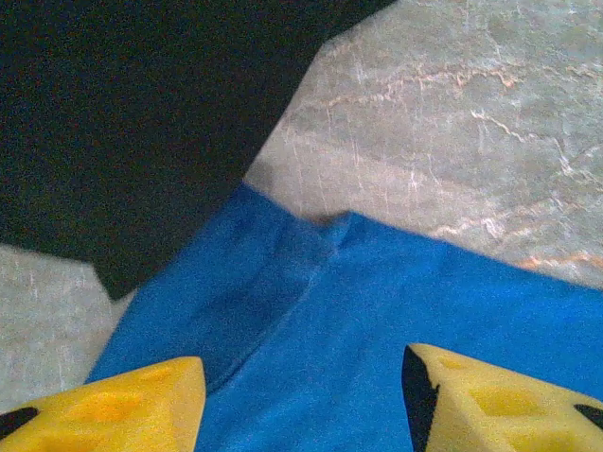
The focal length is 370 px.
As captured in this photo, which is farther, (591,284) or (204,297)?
(591,284)

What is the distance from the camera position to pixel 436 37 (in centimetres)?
16.6

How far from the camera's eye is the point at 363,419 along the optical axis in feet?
0.591

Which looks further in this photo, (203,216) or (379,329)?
(379,329)

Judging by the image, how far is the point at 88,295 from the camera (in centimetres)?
15.4

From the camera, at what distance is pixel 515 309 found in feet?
0.613

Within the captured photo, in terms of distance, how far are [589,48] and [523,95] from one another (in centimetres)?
4.0

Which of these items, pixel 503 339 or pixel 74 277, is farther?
pixel 503 339

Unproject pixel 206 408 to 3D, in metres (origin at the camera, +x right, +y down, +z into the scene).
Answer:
(-0.042, 0.082, 0.165)

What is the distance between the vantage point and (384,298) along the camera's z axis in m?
0.175

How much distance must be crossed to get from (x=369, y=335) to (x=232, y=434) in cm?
7.8

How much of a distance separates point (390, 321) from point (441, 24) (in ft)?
0.452

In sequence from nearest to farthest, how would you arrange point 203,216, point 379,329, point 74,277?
point 203,216 → point 74,277 → point 379,329

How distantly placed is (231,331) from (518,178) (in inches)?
5.99

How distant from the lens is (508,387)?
70 millimetres

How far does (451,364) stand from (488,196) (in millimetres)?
124

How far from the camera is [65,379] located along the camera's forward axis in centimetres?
15.6

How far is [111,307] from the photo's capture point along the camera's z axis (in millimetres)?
156

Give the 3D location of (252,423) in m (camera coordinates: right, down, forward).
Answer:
(-0.023, 0.091, 0.170)

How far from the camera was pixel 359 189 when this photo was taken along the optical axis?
0.550ft

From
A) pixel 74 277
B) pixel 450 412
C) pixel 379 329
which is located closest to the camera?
pixel 450 412

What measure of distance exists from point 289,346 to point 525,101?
160 mm

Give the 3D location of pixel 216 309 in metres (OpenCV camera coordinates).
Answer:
(-0.035, 0.034, 0.153)
